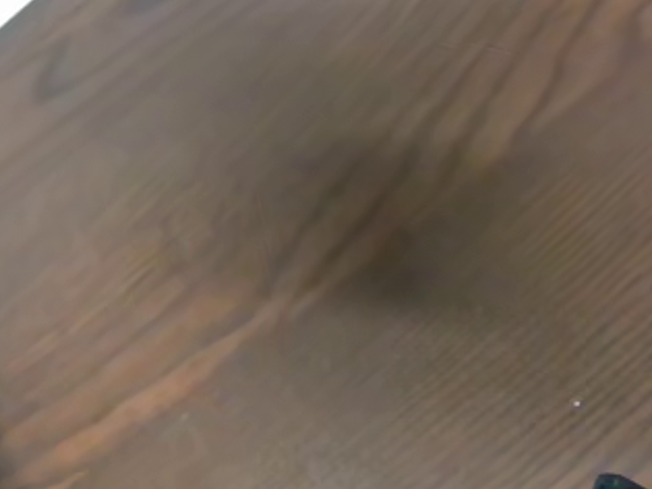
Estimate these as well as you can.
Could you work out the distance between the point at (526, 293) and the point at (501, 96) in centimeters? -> Estimated: 10.9 cm.
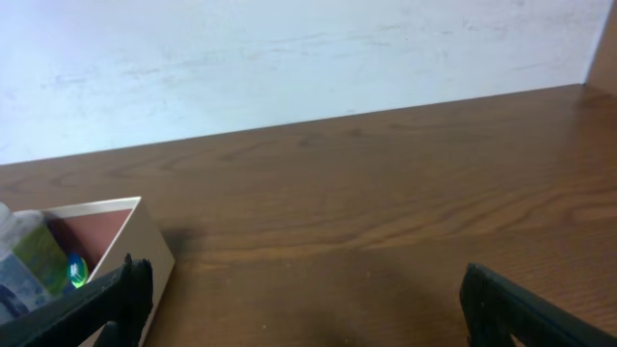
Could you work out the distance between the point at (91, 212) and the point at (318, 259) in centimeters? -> Estimated: 22.6 cm.
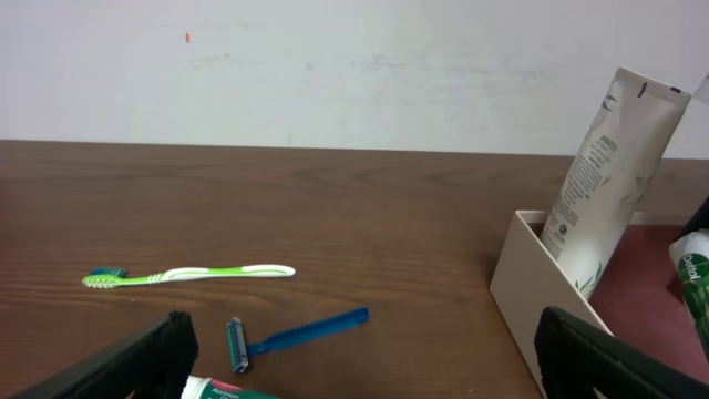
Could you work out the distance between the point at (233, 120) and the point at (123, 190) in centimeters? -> Estimated: 19.7 cm.
